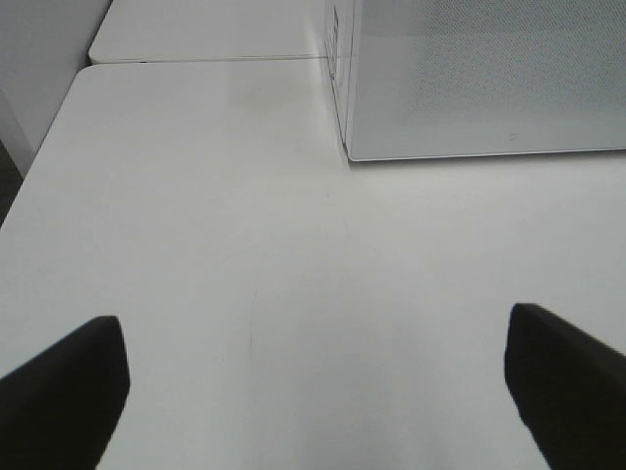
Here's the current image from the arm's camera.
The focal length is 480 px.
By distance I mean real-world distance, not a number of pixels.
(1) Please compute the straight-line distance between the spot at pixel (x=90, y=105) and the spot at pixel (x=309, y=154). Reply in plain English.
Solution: Estimated: 297 mm.
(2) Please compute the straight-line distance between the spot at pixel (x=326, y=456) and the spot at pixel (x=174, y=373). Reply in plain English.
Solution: Estimated: 134 mm.
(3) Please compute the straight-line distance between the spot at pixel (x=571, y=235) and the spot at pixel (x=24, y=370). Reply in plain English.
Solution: Estimated: 493 mm.
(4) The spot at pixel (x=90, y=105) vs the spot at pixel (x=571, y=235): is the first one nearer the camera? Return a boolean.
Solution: false
